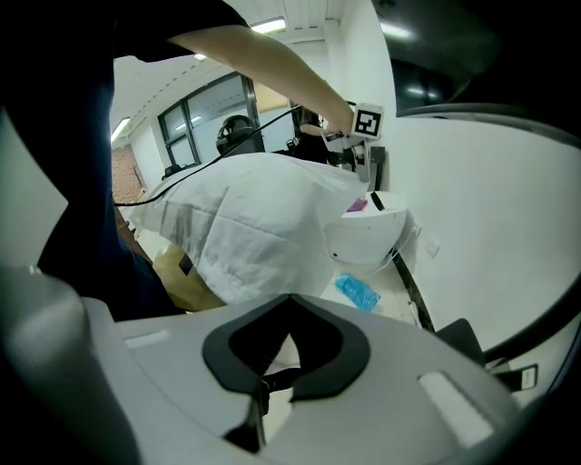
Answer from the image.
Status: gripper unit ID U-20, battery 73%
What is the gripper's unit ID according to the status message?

U-20

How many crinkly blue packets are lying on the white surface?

There is one crinkly blue packet.

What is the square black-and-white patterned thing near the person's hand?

It is a printed fiducial marker, like the tags used for tracking.

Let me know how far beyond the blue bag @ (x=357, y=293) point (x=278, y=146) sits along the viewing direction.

Approximately 1.72 m

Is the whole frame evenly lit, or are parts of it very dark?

Parts of it are very dark, especially the corners, while the middle is brightly lit.

